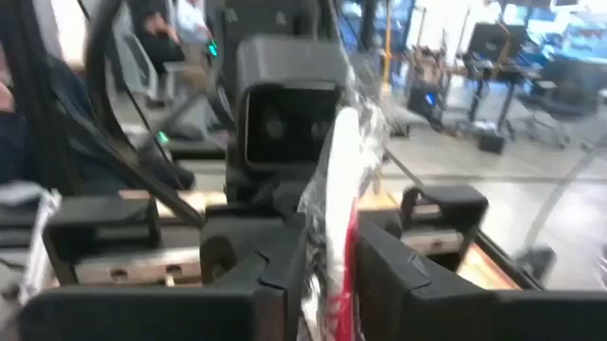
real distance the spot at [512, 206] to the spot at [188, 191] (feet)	9
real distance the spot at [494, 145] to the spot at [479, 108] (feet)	2
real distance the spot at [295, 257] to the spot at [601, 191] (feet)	13
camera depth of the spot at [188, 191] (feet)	2
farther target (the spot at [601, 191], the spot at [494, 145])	spot at [494, 145]
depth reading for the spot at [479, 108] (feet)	13
